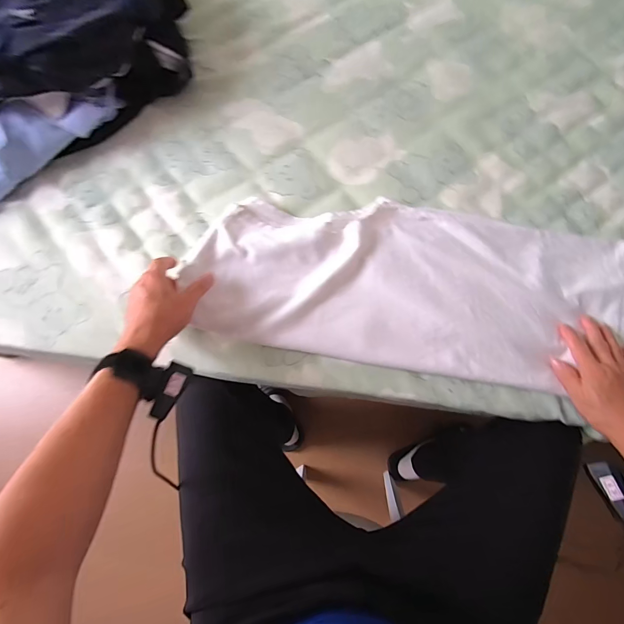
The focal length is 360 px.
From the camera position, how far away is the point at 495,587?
47.5 cm

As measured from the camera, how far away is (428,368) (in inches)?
20.14

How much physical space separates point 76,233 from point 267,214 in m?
0.31

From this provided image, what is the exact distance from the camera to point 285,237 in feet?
1.85

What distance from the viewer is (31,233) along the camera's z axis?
62.6 cm

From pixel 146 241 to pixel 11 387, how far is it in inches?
59.73

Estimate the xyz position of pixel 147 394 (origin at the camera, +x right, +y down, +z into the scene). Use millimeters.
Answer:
(-182, 93, 413)

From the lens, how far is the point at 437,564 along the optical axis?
0.49 meters

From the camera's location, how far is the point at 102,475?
362 mm

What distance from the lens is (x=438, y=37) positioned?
684 millimetres

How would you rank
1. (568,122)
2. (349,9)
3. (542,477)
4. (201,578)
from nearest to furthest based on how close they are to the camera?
(201,578) → (542,477) → (568,122) → (349,9)

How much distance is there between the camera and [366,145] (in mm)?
636

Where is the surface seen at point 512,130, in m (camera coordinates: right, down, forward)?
(0.355, -0.320, 0.619)

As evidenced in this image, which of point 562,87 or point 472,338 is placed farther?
point 562,87

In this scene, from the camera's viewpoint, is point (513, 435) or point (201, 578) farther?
point (513, 435)

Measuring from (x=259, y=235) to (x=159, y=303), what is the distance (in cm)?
18.6

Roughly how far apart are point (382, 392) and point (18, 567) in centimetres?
40.9

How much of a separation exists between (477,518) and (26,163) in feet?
3.03

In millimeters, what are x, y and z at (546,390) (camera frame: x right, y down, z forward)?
(347, 116, 494)

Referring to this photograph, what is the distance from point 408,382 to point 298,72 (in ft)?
1.95

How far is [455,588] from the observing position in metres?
0.48

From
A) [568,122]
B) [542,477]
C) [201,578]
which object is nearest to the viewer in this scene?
[201,578]
